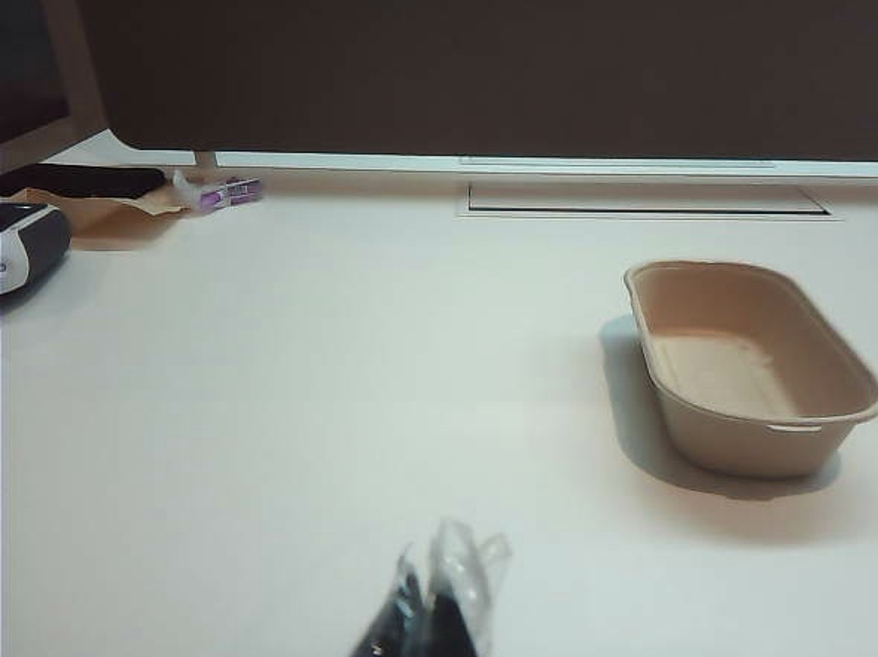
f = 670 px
<question>How far are the fingers' ends from the lunchbox at <752, 364>? Reply in plain English.</question>
<answer>Something like 395 mm.</answer>
